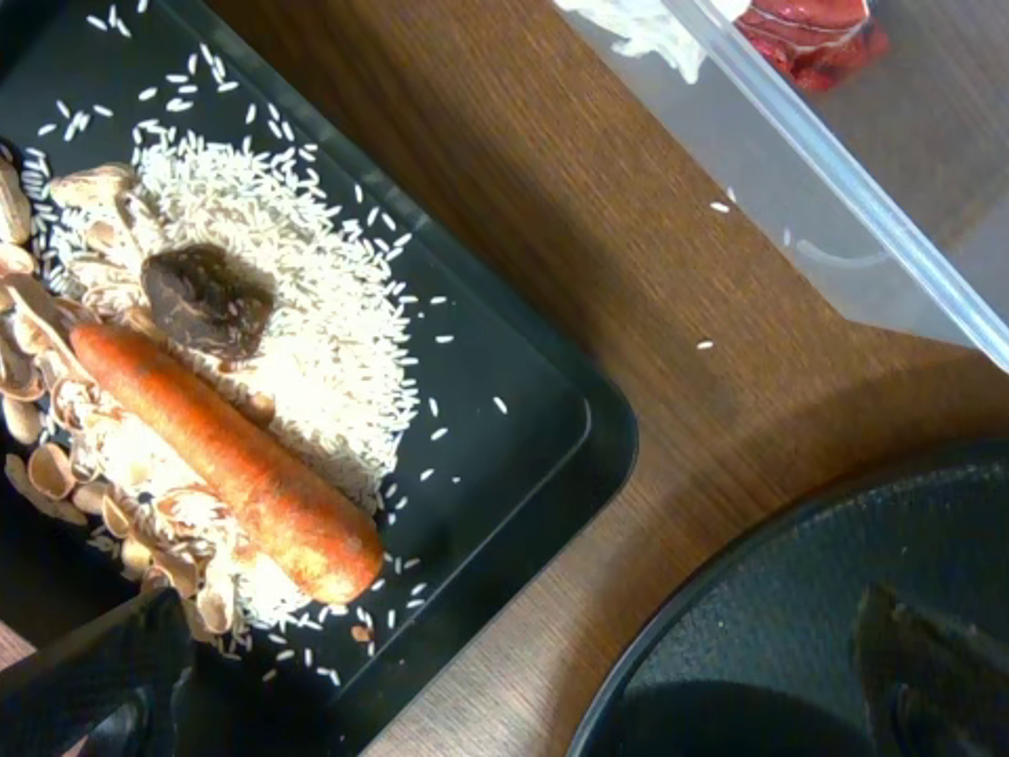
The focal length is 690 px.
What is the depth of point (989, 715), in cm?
6.9
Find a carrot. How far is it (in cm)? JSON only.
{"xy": [307, 526], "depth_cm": 22.2}
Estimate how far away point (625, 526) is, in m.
0.259
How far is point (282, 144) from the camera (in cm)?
23.5
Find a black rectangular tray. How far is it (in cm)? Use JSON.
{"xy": [532, 463], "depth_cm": 25.3}
